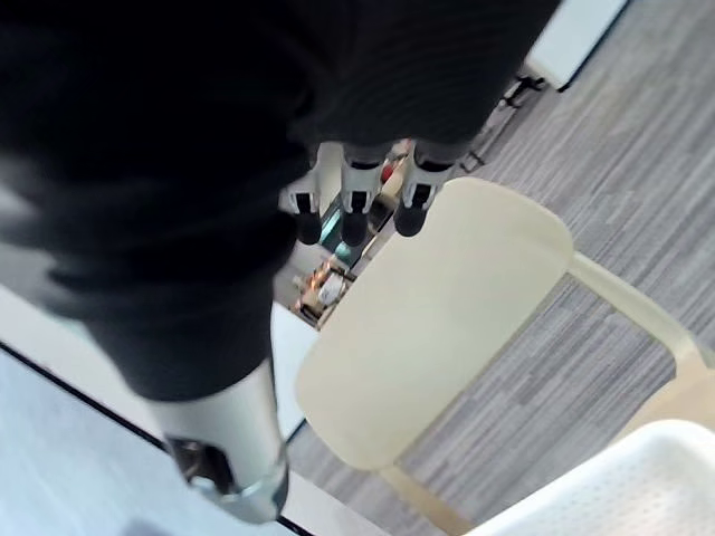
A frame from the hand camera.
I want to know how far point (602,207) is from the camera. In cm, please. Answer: about 146.9 cm
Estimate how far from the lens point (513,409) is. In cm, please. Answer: about 120.5 cm
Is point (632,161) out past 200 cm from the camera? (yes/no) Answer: no
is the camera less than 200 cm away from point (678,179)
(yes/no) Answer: yes
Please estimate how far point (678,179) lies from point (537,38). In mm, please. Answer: about 1622 mm
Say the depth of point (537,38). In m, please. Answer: about 0.063 m
